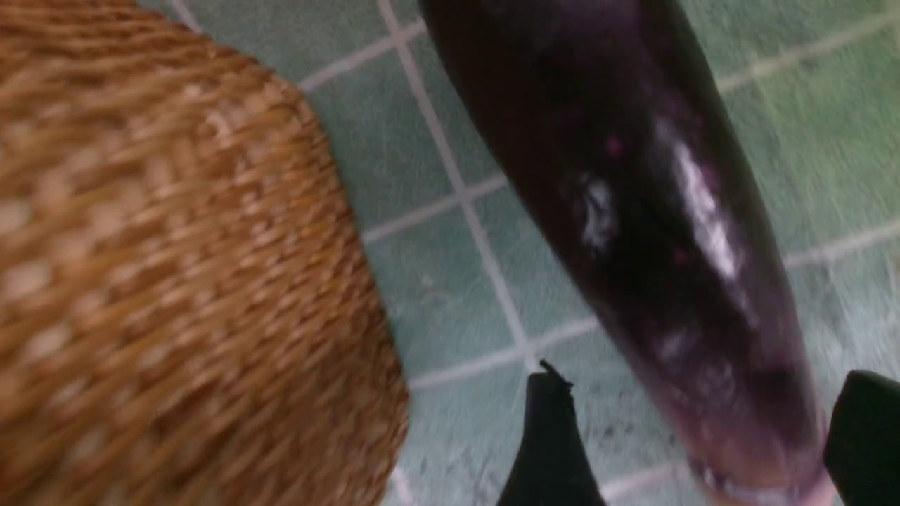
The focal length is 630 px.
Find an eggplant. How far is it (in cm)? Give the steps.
Location: (633, 211)
Opposite edges: (571, 278), (757, 191)
Span in the image = √((757 − 571)² + (278 − 191)²) = 205 px
True span ≈ 3.6 cm
Distance = focal length × true span ÷ span in the image = 630 × 3.6 ÷ 205 = 11.1 cm
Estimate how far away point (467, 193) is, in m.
0.153
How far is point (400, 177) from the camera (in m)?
0.156
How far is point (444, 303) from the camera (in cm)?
15.7
